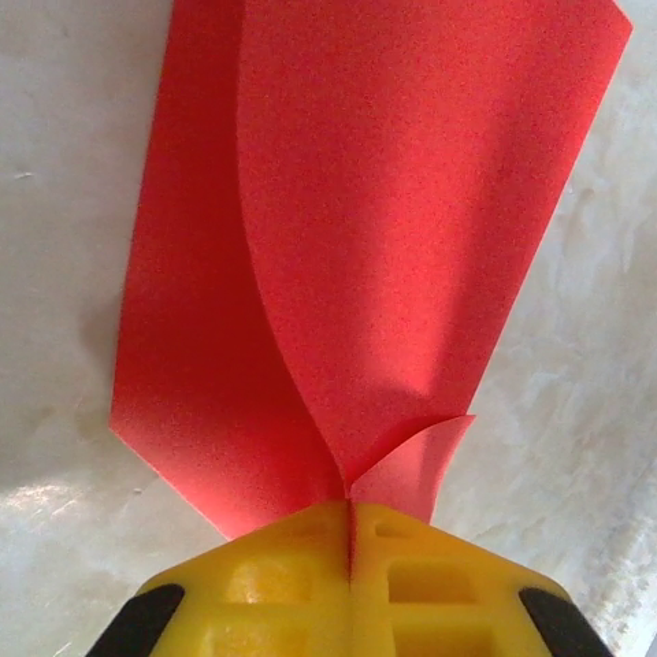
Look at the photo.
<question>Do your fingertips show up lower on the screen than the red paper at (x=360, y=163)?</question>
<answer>Yes.</answer>
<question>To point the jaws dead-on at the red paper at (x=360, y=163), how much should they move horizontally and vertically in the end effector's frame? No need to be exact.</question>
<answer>That's 0.00 metres to the right and 0.06 metres up.</answer>
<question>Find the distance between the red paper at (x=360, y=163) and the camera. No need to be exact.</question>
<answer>The red paper at (x=360, y=163) sits about 0.11 metres away.</answer>
